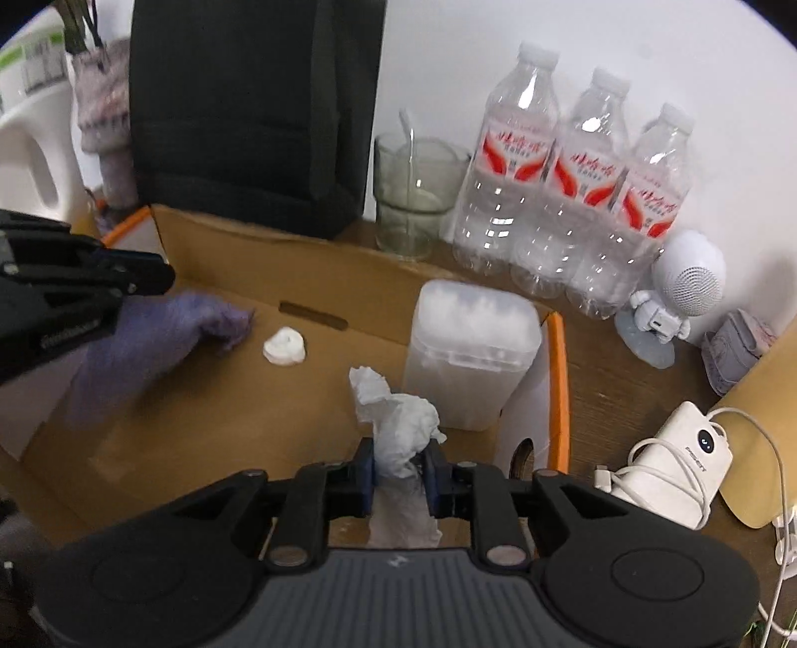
### gripper aperture needed for the translucent cotton-swab box near (468,349) in millimeters?
The width of the translucent cotton-swab box near (468,349) is 64 millimeters.

### need width of the white cap
Measure in millimeters.
From the image, the width of the white cap is estimated at 28 millimeters.

### Which of the crumpled white tissue and the open cardboard box near (308,259) is at the front, depth-wise?
Of the crumpled white tissue and the open cardboard box near (308,259), the shallower in depth is the crumpled white tissue.

### I'm trying to tell which is farther from the camera, the translucent cotton-swab box near (468,349) or the white cap.
From the camera's viewpoint, the farther of the translucent cotton-swab box near (468,349) and the white cap is the white cap.

### What's nearer the camera in this picture, the white robot-shaped speaker or the white power bank?
Measured from the camera, the closer of the white robot-shaped speaker and the white power bank is the white power bank.

